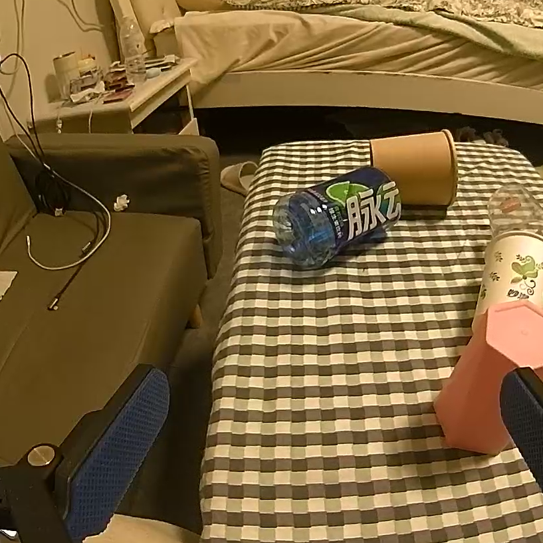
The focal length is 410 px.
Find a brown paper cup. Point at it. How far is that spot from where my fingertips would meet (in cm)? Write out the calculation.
Where the fingertips would meet: at (332, 360), depth: about 13.1 cm
Brown paper cup: at (415, 175), depth: about 41.7 cm
Ahead = object depth - fingertip depth = 41.7 - 13.1 = 28.6 cm
Right of the fingertips: about 8.7 cm
Down from the fingertips: about -11.7 cm
Distance = sqrt(ahead^2 + right^2 + down^2) = sqrt(28.6^2 + 8.7^2 + (-11.7)^2) = 32.1 cm
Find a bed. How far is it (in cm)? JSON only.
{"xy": [382, 37], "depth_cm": 128.1}
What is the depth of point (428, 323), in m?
0.334
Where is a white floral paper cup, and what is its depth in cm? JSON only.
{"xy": [518, 270], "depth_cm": 29.5}
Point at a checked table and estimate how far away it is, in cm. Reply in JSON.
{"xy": [349, 463], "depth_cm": 24.0}
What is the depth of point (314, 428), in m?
0.261
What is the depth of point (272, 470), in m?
0.236
